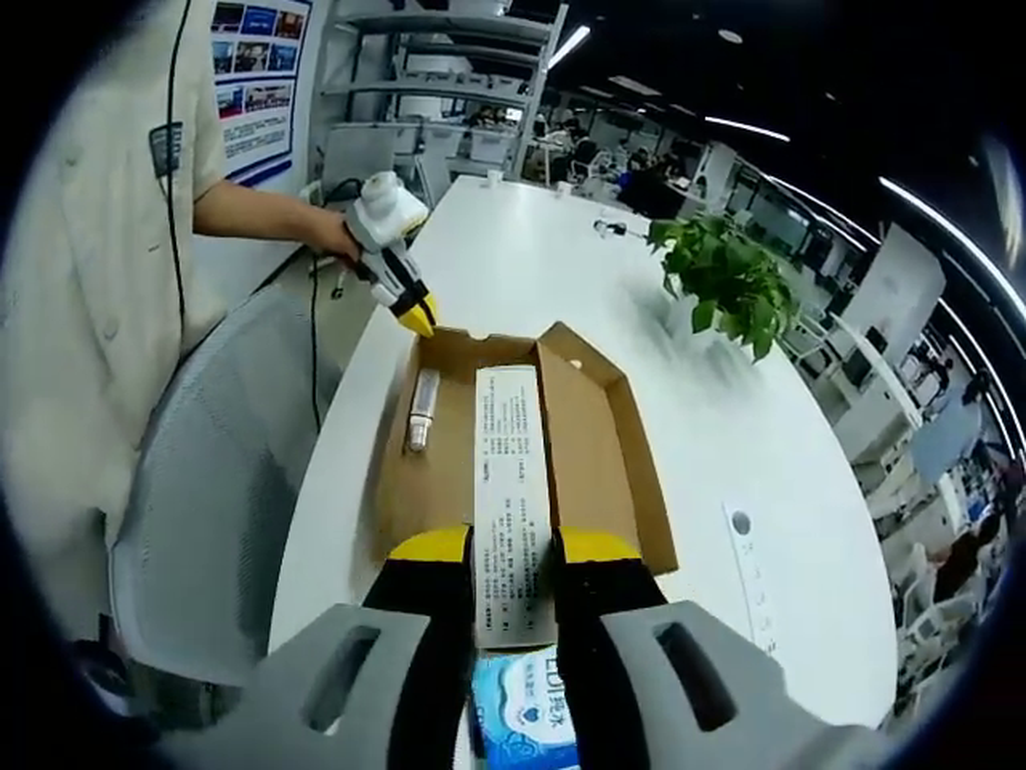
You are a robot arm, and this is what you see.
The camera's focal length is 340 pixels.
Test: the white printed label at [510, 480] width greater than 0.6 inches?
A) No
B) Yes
B
